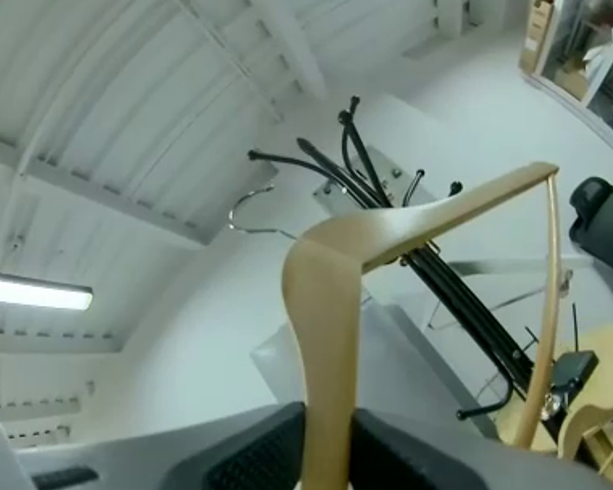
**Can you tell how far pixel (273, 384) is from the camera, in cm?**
Roughly 81.2 cm.

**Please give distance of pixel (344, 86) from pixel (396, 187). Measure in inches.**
Roughly 39.9 in.

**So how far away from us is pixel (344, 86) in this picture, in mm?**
Roughly 1716 mm.

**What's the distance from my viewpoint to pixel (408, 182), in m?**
Roughly 1.266 m.

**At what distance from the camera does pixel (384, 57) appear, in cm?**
Roughly 188.6 cm.

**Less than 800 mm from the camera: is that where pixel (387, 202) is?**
Yes.

